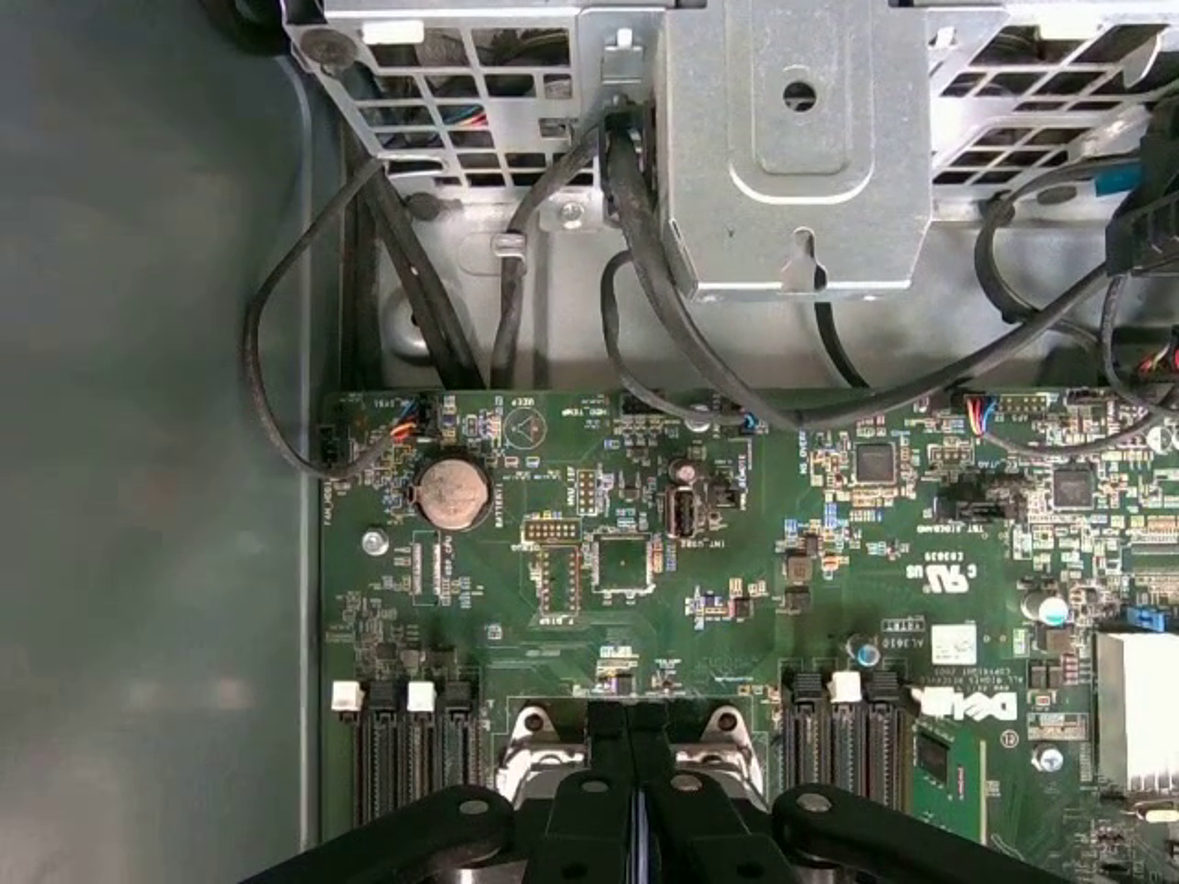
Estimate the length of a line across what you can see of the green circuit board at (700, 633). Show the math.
Physical size: about 22.5 cm
Opposite edges: (323, 626), (1093, 641)
Size in the image = sqrt((1093 - 323)^2 + (641 - 626)^2) = 770 px
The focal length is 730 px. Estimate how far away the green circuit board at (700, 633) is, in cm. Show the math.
Distance from the camera = focal length * physical size / size in the image = 730 * 22.5 / 770 = 21.3 cm
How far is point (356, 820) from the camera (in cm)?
20.7
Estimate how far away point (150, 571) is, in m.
0.137
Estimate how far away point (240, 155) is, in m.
0.174
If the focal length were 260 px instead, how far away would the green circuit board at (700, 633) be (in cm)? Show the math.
Distance from the camera = focal length * physical size / size in the image = 260 * 22.5 / 770 = 7.6 cm
